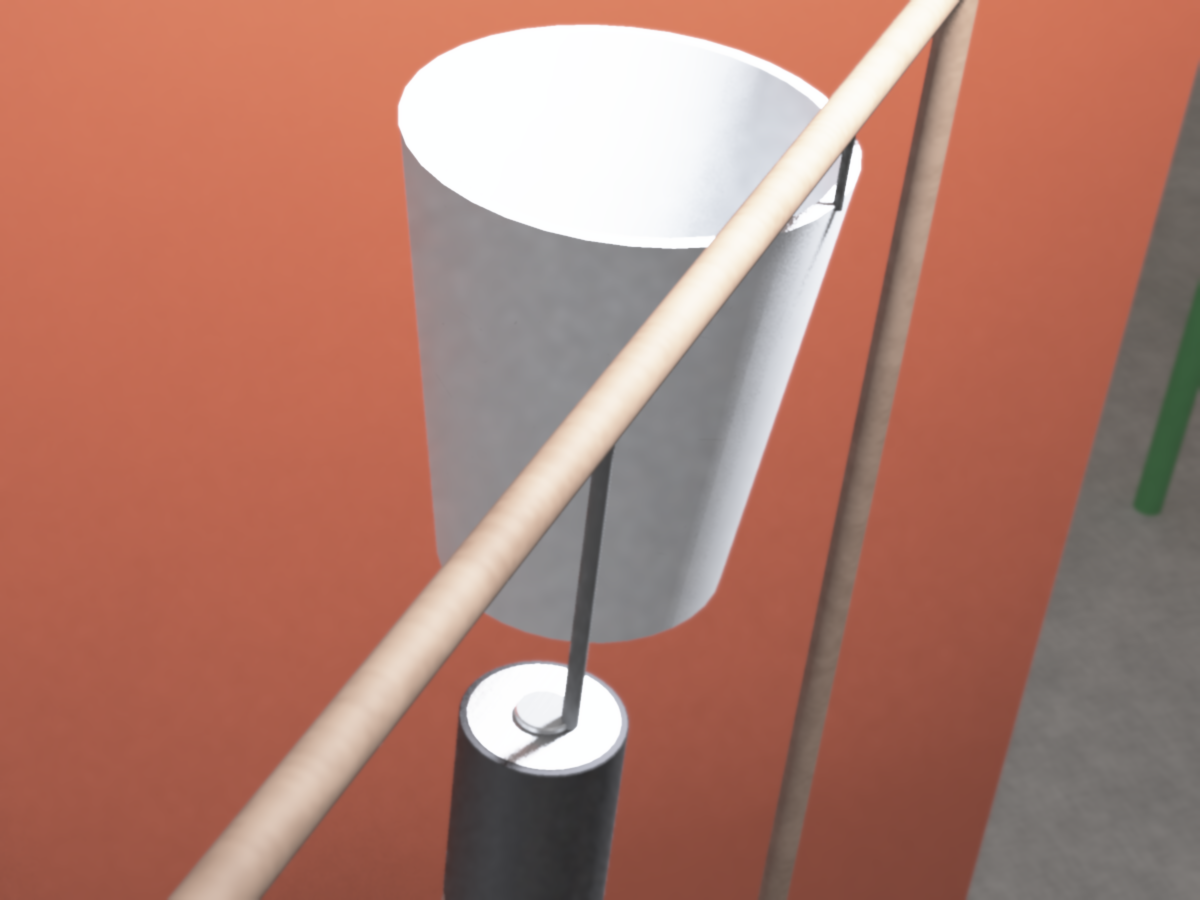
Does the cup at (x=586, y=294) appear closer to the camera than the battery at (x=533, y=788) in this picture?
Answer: no
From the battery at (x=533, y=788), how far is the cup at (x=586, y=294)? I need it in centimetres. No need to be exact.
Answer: 10 cm
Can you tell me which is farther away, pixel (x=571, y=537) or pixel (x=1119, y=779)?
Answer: pixel (x=1119, y=779)
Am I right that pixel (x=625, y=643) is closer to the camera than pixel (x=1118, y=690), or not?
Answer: yes
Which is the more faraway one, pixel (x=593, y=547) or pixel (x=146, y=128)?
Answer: pixel (x=146, y=128)
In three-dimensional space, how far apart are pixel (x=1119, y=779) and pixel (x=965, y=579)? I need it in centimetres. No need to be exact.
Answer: 108 cm
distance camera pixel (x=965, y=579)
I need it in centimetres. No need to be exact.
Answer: 89 cm
